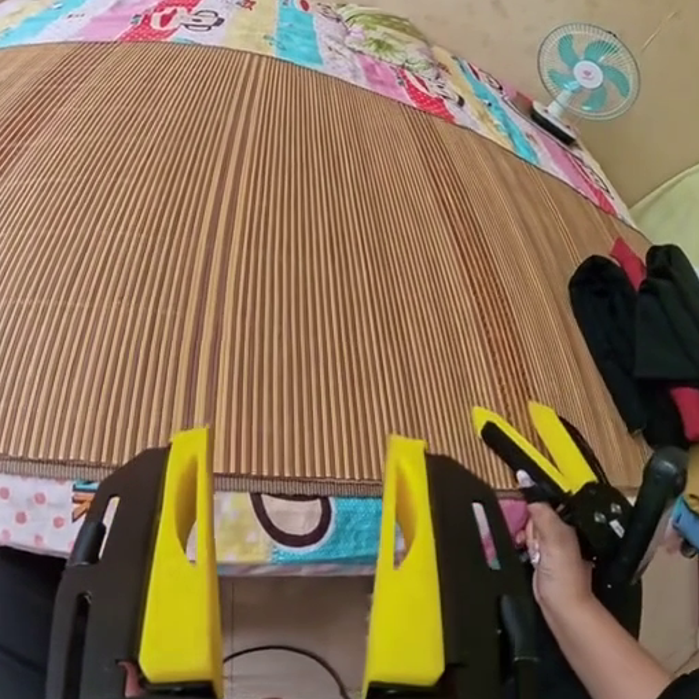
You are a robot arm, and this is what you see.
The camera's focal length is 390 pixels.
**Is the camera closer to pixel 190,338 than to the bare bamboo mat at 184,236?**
Yes

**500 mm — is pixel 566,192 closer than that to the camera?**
No

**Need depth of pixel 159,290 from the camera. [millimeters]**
349 mm or so.

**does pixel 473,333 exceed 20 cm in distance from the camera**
Yes

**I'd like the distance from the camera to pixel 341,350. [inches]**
15.6 in, roughly.

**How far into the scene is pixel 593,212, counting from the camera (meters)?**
1.058 m from the camera.

